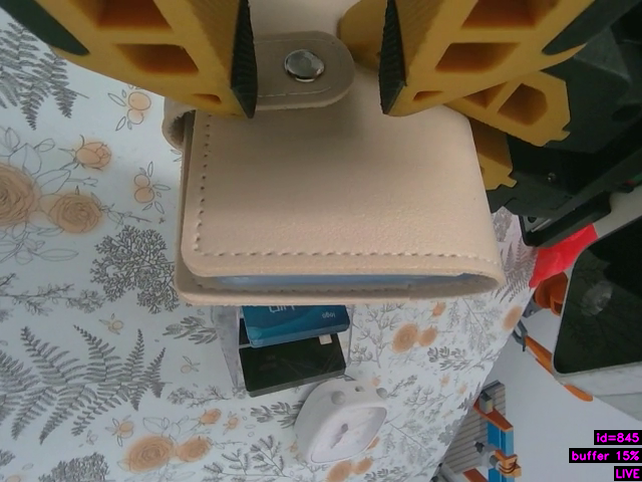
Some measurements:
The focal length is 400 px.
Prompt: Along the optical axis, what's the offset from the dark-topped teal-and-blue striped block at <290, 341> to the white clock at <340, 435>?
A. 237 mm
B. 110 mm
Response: B.

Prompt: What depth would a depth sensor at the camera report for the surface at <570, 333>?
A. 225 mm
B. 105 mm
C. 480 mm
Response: B.

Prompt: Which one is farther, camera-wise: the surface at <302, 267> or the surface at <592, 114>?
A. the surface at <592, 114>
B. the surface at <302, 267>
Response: A.

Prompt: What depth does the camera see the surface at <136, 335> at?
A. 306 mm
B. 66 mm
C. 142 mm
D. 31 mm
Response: A.

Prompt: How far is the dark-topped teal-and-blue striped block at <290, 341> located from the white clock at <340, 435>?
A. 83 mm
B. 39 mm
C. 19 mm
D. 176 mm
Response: D.

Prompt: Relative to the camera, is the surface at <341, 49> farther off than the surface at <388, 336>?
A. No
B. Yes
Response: A.

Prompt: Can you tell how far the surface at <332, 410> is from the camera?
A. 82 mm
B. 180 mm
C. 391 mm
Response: C.

